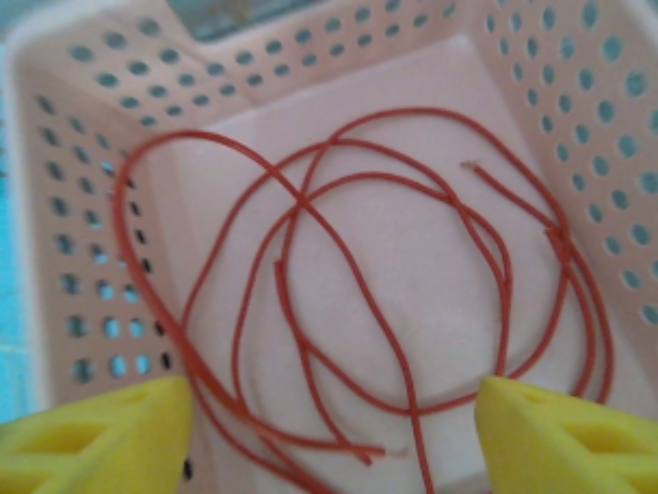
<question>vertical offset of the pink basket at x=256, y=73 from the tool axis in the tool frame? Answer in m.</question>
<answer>Up 0.061 m.</answer>
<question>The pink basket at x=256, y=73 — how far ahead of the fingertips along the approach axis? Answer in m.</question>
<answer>0.147 m.</answer>
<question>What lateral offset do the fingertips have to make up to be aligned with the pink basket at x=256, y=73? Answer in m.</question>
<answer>Left 0.039 m.</answer>
